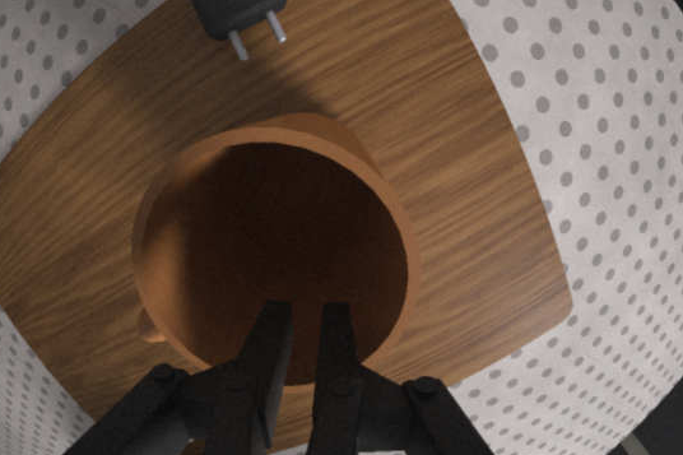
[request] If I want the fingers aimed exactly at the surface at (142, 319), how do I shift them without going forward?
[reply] left by 57 millimeters; down by 10 millimeters
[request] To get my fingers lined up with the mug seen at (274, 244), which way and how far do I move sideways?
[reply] left by 25 millimeters
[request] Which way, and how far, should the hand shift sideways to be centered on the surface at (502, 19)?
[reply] right by 91 millimeters
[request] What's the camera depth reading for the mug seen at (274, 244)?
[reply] 180 millimeters
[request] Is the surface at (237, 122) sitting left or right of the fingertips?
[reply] left
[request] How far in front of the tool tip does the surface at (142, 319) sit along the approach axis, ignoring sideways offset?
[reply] 8 millimeters
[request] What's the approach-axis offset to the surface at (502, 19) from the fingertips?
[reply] 100 millimeters
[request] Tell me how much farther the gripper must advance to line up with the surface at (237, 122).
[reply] 93 millimeters
